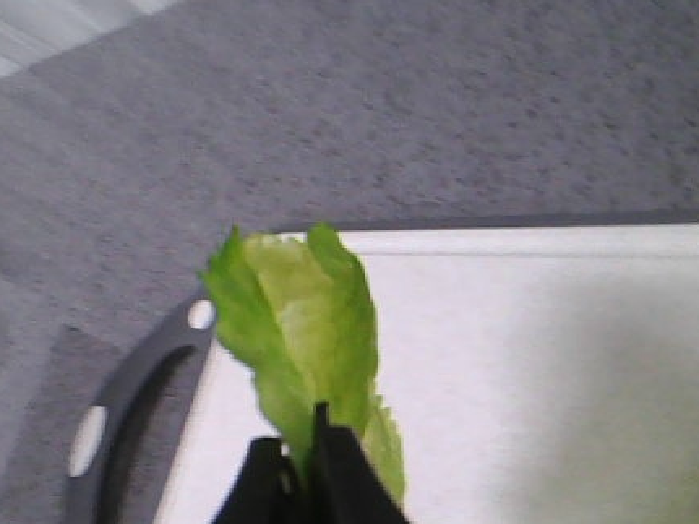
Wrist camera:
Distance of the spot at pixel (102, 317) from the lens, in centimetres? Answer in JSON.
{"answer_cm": 44.3}
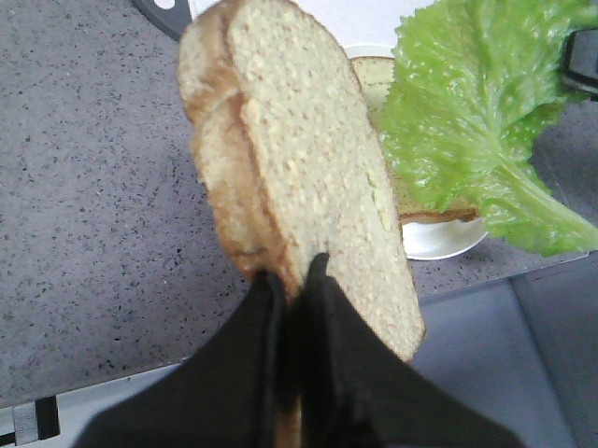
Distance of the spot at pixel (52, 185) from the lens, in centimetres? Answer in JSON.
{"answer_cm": 27.2}
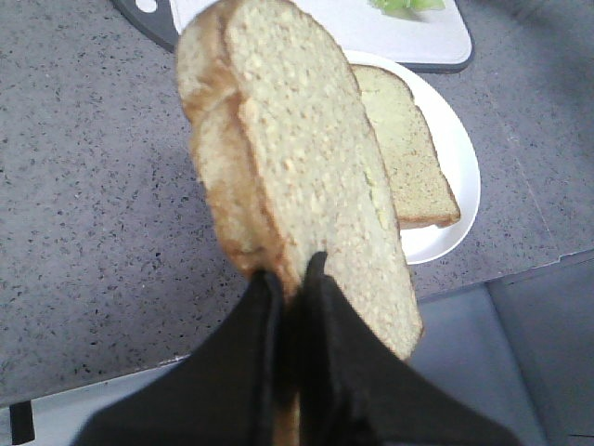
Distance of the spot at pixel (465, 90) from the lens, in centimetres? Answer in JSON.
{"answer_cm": 44.8}
